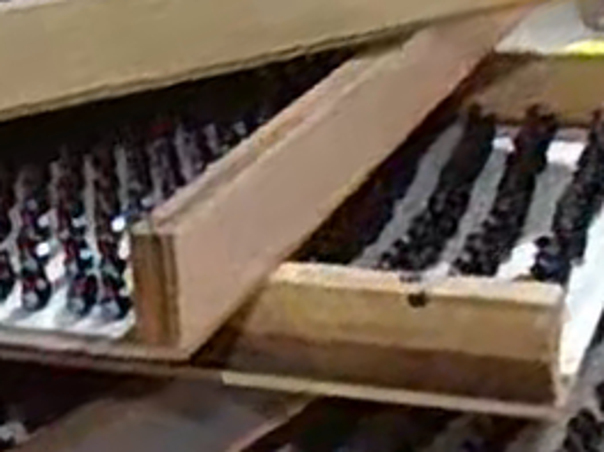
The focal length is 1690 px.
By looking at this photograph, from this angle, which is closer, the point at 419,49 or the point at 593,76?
the point at 419,49

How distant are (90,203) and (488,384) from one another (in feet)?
0.579

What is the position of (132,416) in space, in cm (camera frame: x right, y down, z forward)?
(-6.7, 7.5, 66.4)

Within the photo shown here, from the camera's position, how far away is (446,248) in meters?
0.766

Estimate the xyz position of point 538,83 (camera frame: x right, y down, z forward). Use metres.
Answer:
(0.131, -0.079, 0.951)

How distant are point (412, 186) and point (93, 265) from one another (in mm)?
262

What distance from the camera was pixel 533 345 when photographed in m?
0.623

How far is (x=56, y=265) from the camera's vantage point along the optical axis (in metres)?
0.632

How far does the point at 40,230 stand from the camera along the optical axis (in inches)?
26.23

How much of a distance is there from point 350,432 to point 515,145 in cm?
21.4

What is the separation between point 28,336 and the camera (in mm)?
593

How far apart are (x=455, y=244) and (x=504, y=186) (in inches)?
3.38

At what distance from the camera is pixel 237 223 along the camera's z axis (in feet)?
2.026

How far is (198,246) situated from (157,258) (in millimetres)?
22

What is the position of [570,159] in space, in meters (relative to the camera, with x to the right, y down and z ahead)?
(0.138, -0.035, 0.887)

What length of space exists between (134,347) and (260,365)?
88 millimetres

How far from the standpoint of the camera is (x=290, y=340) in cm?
65.0

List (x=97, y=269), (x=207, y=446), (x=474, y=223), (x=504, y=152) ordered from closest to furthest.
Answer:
(x=97, y=269), (x=207, y=446), (x=474, y=223), (x=504, y=152)

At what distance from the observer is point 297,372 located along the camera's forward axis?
0.656 meters

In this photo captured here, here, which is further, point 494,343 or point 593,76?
point 593,76

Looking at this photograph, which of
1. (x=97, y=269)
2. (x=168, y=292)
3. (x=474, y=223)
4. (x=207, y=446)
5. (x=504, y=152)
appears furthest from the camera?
(x=504, y=152)

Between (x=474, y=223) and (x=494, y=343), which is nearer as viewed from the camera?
(x=494, y=343)

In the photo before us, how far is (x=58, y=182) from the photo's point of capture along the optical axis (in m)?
0.723
